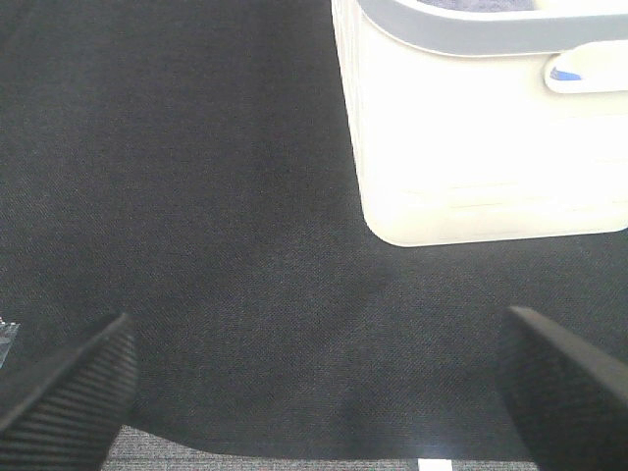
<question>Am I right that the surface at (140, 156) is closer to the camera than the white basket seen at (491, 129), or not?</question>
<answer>no</answer>
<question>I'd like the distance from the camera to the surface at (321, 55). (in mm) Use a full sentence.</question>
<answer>The distance from the camera to the surface at (321, 55) is 495 mm.</answer>
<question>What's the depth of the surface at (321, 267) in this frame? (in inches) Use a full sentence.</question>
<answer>The surface at (321, 267) has a depth from the camera of 14.3 in.</answer>
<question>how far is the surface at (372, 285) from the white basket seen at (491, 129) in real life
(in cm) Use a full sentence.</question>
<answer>The distance of the white basket seen at (491, 129) from the surface at (372, 285) is about 15.0 cm.</answer>
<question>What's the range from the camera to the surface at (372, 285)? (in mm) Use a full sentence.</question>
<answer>From the viewpoint of this photo, the surface at (372, 285) is 356 mm away.</answer>
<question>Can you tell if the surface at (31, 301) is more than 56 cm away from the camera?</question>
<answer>no</answer>
